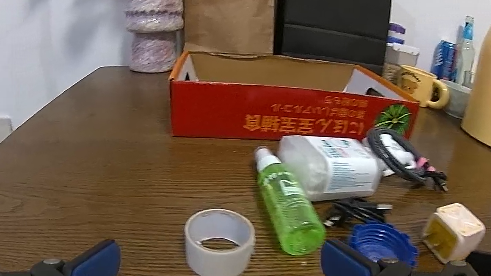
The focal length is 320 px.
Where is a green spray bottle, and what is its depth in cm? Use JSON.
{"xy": [288, 208], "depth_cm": 21.7}
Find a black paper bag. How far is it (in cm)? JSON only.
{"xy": [335, 9], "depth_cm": 59.6}
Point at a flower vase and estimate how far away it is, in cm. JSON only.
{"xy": [152, 20], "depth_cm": 59.6}
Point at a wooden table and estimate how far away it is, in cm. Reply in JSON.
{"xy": [74, 169], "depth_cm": 29.9}
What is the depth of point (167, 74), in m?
0.65
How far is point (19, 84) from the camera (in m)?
0.77
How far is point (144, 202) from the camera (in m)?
0.26
